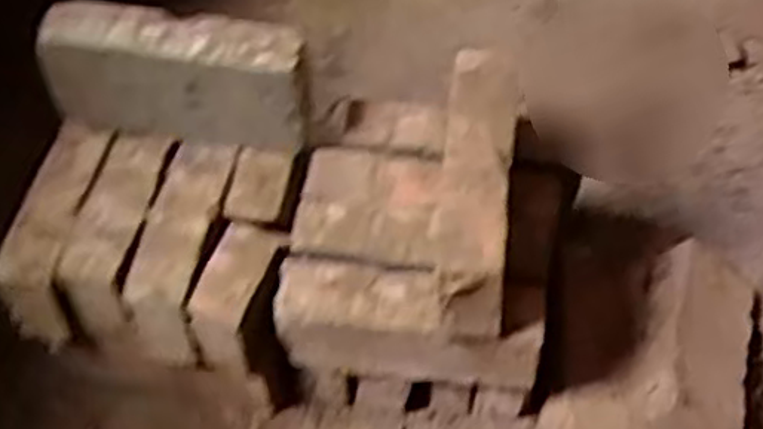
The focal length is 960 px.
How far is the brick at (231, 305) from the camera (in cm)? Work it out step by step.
Endpoints: (259, 226), (255, 404)
Physical size ≈ 17.4 cm
Apparent size = √((259 - 255)² + (404 - 226)²) = 178 px
Distance = focal length × physical size / apparent size = 960 × 17.4 / 178 = 93.8 cm
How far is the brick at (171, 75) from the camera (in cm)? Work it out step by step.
Endpoints: (36, 58), (305, 90)
Physical size ≈ 25.0 cm
Apparent size = √((305 - 36)² + (90 - 58)²) = 271 px
Distance = focal length × physical size / apparent size = 960 × 25.0 / 271 = 88.6 cm
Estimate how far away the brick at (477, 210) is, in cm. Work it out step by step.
Endpoints: (485, 49), (463, 336)
Physical size ≈ 25.0 cm
Apparent size = √((485 - 463)² + (336 - 49)²) = 288 px
Distance = focal length × physical size / apparent size = 960 × 25.0 / 288 = 83.3 cm
